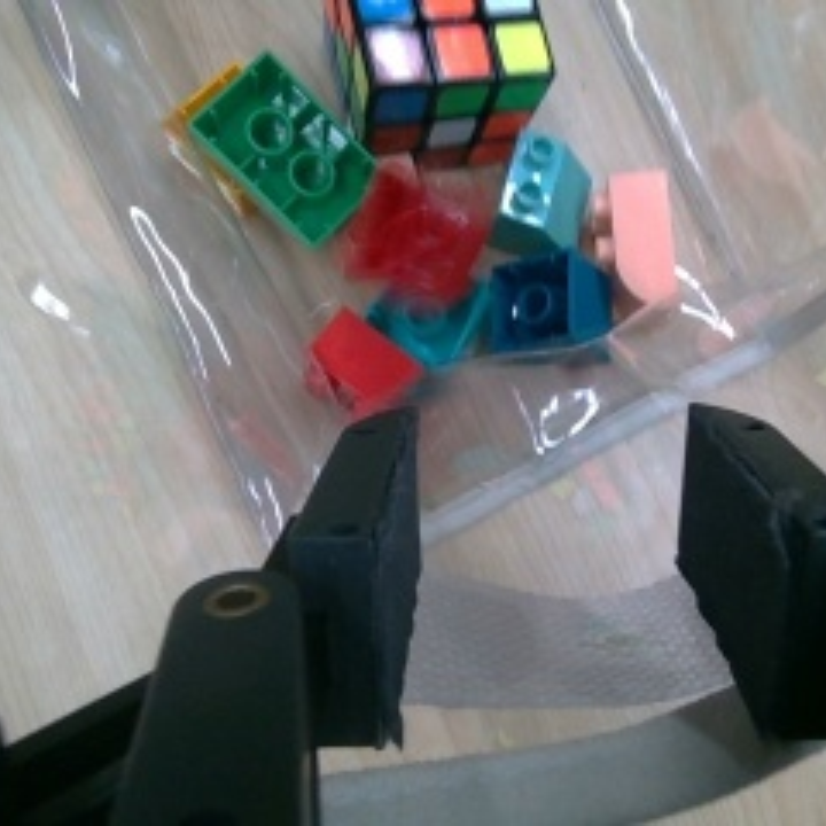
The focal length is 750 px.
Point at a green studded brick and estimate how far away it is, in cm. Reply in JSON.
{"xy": [280, 149], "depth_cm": 21.1}
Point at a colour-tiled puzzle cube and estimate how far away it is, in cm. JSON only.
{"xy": [438, 67], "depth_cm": 20.8}
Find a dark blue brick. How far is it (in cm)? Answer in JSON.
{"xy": [545, 308], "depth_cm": 24.5}
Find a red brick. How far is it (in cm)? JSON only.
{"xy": [366, 366], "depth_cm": 22.0}
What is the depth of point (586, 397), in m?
0.268
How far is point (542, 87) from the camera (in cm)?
22.3
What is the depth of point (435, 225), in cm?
22.3
